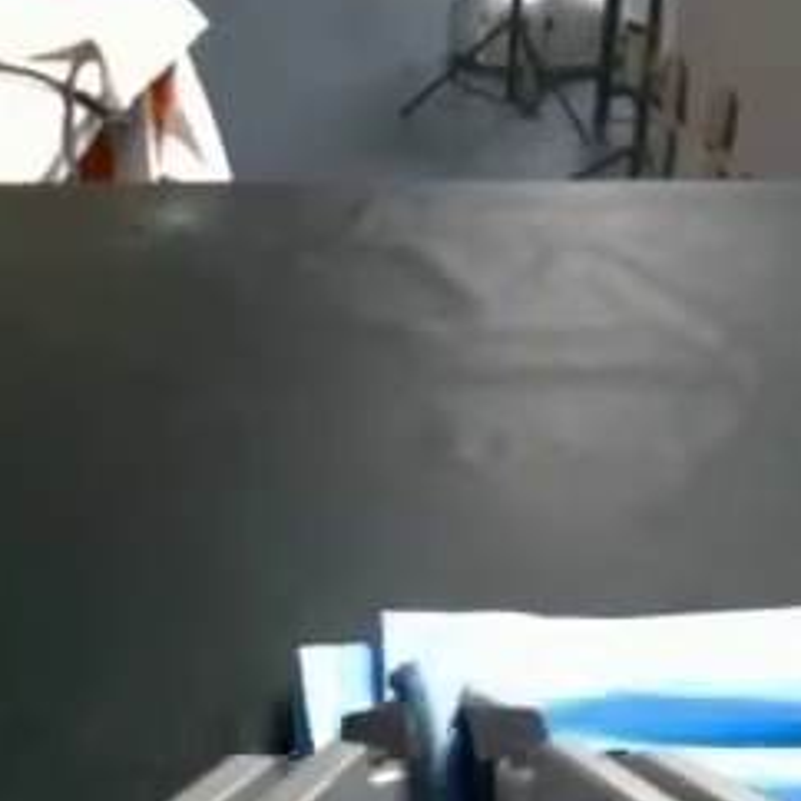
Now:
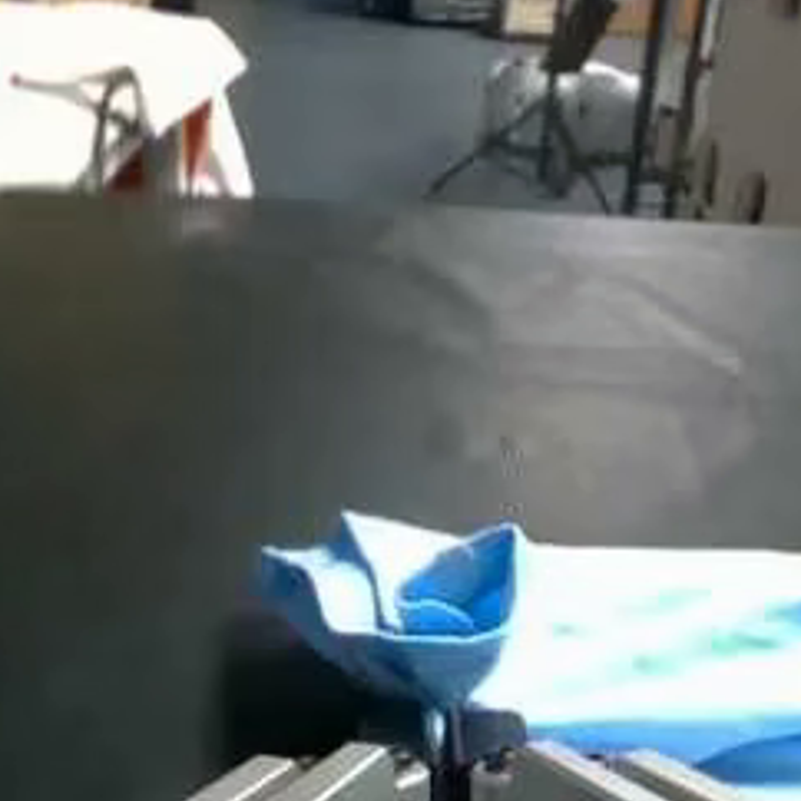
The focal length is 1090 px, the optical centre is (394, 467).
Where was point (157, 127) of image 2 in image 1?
[123, 101]
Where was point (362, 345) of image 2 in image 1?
[350, 342]
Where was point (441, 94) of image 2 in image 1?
[404, 15]
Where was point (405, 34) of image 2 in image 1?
out of view
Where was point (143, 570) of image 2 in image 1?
[160, 600]
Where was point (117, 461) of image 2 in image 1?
[123, 485]
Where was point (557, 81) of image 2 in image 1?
out of view
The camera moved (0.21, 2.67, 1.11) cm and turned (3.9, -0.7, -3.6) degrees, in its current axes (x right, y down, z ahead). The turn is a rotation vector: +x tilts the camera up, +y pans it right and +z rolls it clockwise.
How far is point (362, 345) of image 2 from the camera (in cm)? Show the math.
In image 1: (350, 342)
Lens distortion: small
Without the rotation = (350, 342) rotated by (-3.9, 0.7, 3.6) degrees = (369, 415)
Parallax in y = 415 - 345 = 70 px
Pixels from centre = 415 - 467 = -52 px
Depth = (focal length × move down - pixels from centre × move ahead) / parallax = (1090 × 2.67 - (-52) × 1.11) / 70 = (2910.3 - (-57.72)) / 70 = 2968.02 / 70 = 42.4 cm
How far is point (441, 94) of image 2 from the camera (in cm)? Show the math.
In image 1: (404, 15)
Lens distortion: small
Without the rotation = (404, 15) rotated by (-3.9, 0.7, 3.6) degrees = (442, 101)
Parallax in y = 101 - 94 = 7 px, too small to triangulate
Depth by eye ≈ 451.3 cm
